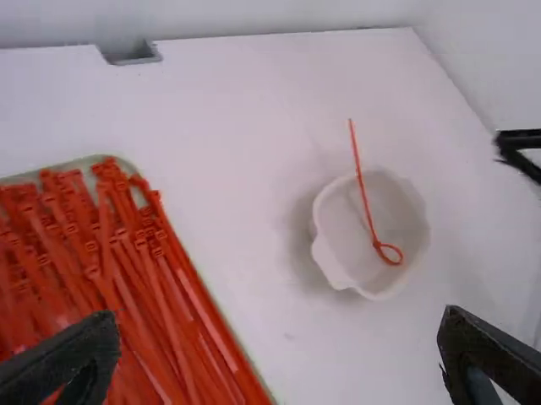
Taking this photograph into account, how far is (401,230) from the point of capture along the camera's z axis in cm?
47.8

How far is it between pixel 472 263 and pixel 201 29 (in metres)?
0.567

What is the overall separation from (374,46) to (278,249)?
1.884 ft

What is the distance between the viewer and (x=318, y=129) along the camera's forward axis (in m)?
0.497

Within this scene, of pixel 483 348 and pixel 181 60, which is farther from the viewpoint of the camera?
pixel 181 60

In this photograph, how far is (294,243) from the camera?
384mm

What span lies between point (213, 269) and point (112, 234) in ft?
0.319

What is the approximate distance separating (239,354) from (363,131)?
0.414m

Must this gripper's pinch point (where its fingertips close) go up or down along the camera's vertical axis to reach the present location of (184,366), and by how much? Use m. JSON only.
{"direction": "down", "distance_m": 0.093}

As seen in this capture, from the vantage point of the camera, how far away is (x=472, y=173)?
706 millimetres

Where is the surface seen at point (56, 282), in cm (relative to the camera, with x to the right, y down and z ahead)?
(-15.9, 5.5, 23.5)

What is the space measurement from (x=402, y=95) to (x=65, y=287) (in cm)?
68.2

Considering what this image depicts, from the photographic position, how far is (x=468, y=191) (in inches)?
26.15

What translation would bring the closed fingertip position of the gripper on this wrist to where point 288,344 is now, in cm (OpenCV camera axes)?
(1.0, 10.4, 23.2)

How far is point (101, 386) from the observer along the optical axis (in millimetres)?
86

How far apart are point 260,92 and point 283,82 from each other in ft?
0.186

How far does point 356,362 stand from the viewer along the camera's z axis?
35.8 centimetres

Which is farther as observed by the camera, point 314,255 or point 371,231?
point 371,231

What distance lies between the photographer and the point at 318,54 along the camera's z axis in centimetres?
58.9

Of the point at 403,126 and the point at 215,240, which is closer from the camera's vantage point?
the point at 215,240

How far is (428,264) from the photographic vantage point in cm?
49.3

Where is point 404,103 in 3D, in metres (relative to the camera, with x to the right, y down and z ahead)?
(0.263, -0.213, 0.683)

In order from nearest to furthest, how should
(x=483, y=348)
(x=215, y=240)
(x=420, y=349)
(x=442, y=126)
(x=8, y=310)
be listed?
(x=483, y=348) < (x=8, y=310) < (x=215, y=240) < (x=420, y=349) < (x=442, y=126)

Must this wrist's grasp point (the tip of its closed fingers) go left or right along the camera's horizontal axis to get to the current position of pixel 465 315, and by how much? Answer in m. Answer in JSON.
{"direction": "right", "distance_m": 0.048}

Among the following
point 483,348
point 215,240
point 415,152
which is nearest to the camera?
point 483,348

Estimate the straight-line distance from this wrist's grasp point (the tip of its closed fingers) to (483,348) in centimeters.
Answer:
5.1

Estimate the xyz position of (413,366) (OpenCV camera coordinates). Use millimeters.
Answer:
(165, 196, 397)
